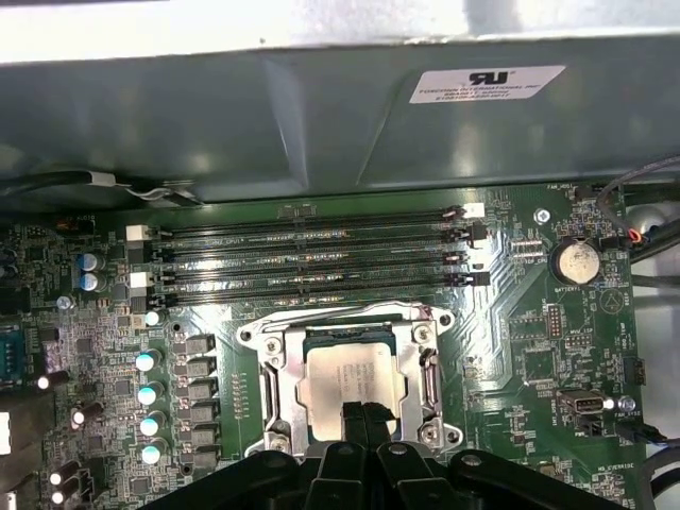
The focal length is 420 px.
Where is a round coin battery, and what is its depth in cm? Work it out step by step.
Position in the image: (577, 259)
Edges: (550, 262), (600, 262)
Size in pixels = 600 - 550 = 50 px
Physical size ≈ 2.3 cm
Depth = focal length · physical size / size in pixels = 420 · 2.3 / 50 = 19.3 cm
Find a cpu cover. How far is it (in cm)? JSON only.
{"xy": [409, 333], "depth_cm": 19.5}
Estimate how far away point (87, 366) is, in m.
0.194
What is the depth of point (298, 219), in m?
0.199
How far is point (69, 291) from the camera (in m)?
0.194
